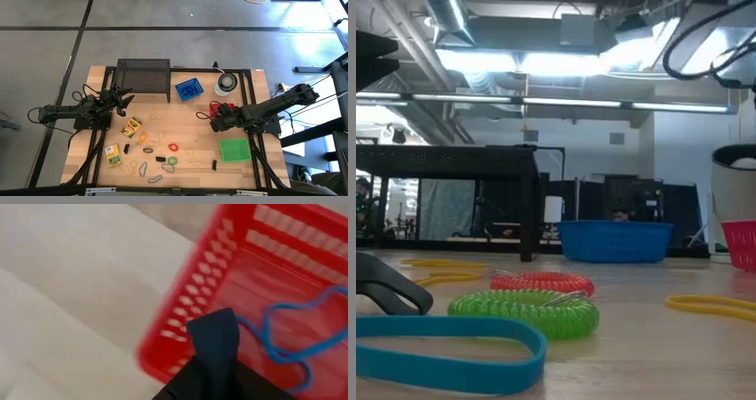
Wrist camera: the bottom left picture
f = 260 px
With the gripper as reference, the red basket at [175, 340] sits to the left.
